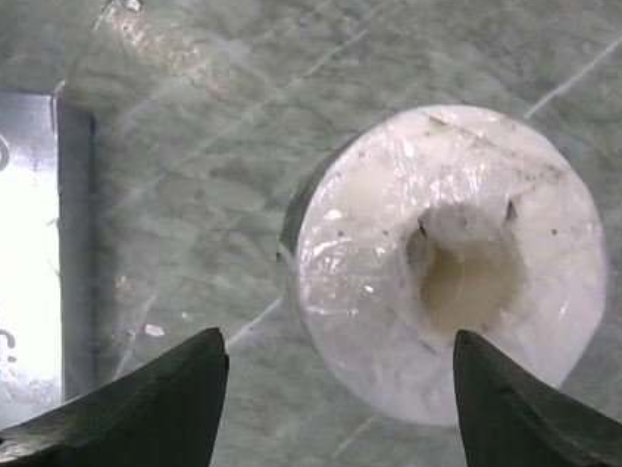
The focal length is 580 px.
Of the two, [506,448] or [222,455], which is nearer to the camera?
[506,448]

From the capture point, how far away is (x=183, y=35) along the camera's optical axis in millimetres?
260

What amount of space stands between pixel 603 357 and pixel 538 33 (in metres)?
0.17

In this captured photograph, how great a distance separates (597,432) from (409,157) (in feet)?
0.34

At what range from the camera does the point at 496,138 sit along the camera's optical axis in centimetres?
16.8

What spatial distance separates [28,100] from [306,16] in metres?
0.12

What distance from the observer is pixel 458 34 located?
267mm

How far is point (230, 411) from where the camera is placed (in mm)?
275

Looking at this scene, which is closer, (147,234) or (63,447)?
(63,447)

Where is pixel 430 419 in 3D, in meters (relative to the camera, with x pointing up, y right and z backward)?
(-0.057, 0.036, -0.171)

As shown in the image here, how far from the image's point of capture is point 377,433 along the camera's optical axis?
280 millimetres

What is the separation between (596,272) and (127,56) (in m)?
0.21

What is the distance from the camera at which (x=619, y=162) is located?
0.911ft

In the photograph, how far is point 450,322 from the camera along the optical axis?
173 millimetres

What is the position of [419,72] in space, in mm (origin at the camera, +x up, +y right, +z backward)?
(74, 50, -268)

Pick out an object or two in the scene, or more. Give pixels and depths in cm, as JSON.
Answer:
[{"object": "grey bar", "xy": [6, 276], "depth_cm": 22.5}, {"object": "black-wrapped paper towel roll", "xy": [443, 262], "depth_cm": 17.4}]

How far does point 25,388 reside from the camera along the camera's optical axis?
23.0cm

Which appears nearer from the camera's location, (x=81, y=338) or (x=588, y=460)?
(x=588, y=460)
